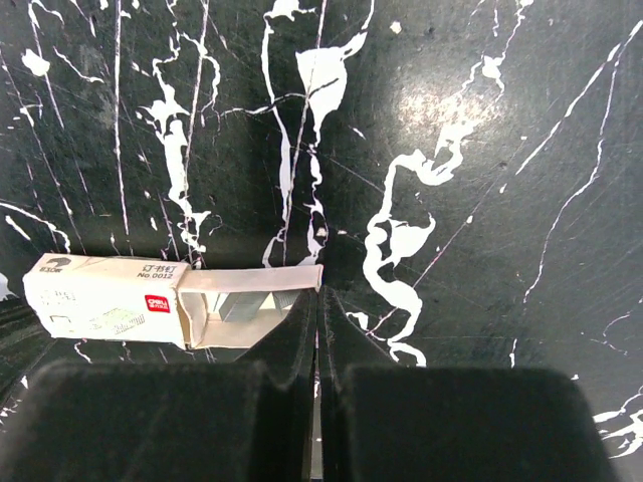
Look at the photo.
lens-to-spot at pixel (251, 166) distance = 0.126 metres
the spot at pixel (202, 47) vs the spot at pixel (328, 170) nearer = the spot at pixel (202, 47)
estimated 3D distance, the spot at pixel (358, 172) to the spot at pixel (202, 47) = 0.057 metres
